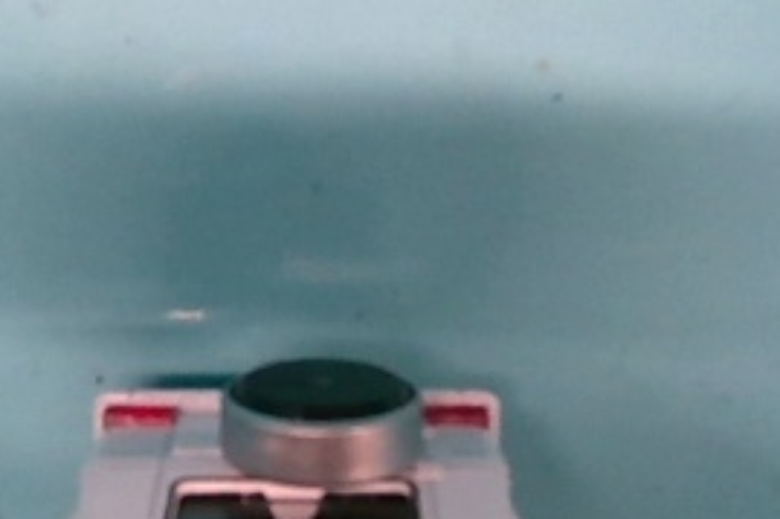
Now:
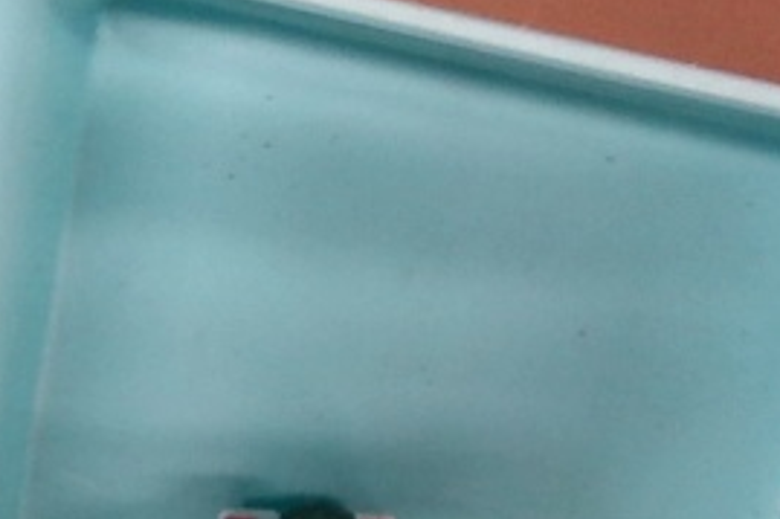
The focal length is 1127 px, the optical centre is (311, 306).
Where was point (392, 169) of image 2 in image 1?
out of view
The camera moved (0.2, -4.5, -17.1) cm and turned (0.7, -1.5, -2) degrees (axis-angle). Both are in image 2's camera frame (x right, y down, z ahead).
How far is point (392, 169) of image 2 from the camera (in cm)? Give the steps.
Match in image 1: out of view, so can't triangulate
Estimated depth ≈ 30.0 cm
